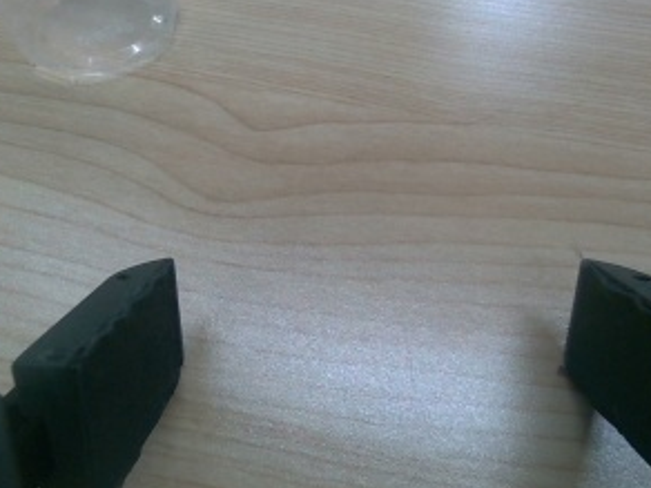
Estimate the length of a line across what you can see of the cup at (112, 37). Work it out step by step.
Physical span ≈ 5.1 cm
Edges: (12, 37), (172, 37)
Span in the image = 172 − 12 = 160 px
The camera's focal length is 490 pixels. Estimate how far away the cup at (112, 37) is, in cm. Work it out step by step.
Depth = focal length × physical span ÷ span in the image = 490 × 5.1 ÷ 160 = 15.6 cm
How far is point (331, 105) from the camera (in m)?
0.138
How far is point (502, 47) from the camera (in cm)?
15.0
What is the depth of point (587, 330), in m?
0.082
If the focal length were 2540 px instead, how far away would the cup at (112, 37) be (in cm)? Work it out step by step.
Depth = focal length × physical span ÷ span in the image = 2540 × 5.1 ÷ 160 = 81.0 cm
